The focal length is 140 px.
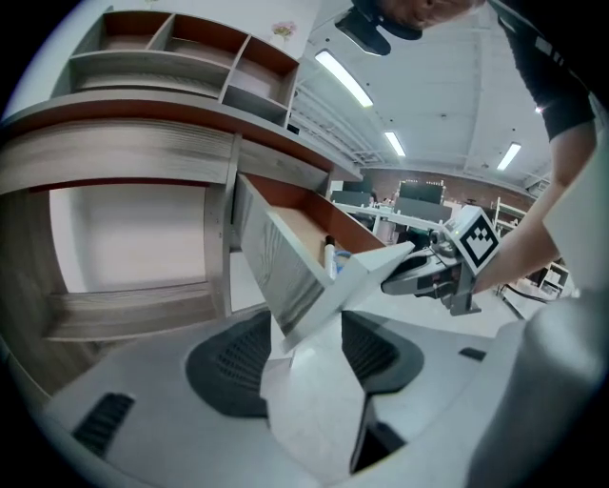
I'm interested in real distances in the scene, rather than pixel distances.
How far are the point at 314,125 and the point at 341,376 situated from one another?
431.1 centimetres

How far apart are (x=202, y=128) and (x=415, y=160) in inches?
203.71

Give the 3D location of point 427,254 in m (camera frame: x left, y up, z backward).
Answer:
(-0.206, -0.018, -0.202)

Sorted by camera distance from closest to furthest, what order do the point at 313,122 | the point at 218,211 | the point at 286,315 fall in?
the point at 286,315
the point at 218,211
the point at 313,122

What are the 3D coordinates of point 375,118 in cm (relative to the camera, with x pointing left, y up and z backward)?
(-141.1, 257.5, -223.0)

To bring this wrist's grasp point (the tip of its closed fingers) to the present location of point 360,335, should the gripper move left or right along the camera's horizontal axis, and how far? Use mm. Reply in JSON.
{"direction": "right", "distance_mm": 22}

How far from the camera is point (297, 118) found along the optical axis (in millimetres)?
2632

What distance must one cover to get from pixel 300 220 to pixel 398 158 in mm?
4976

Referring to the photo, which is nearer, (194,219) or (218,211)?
(218,211)

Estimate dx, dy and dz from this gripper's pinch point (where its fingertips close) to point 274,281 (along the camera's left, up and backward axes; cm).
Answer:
(3.5, 2.2, -0.8)

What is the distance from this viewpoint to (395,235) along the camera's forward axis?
2.301 m

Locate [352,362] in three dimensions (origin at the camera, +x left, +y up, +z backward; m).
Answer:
(-0.029, -0.075, -0.074)

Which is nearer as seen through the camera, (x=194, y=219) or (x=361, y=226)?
(x=361, y=226)

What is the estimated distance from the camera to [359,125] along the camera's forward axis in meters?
2.686

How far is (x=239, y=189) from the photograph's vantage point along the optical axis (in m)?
0.170

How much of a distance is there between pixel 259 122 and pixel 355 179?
0.256 meters

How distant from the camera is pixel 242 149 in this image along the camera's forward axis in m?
0.172

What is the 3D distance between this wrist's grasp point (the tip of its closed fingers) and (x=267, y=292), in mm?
52

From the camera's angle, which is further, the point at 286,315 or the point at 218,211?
the point at 218,211

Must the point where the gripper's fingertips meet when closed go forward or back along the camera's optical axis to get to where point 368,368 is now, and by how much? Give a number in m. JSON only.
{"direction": "back", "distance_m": 0.050}

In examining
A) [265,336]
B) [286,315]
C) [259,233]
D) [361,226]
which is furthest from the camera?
[361,226]

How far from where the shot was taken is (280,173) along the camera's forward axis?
9.27 inches

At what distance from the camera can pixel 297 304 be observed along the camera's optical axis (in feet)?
0.319

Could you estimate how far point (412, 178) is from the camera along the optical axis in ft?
11.488

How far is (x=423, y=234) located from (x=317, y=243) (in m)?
2.557

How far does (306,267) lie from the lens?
102 mm

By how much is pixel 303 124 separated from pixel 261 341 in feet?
13.244
